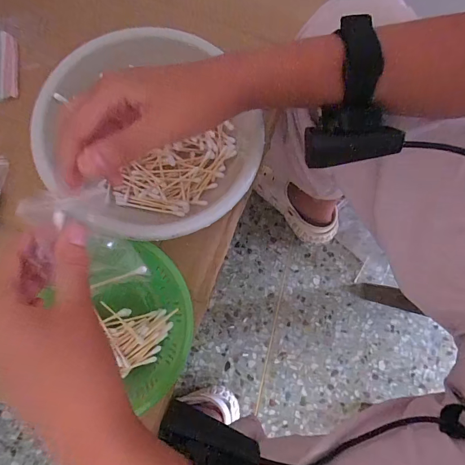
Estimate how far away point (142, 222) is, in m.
0.291
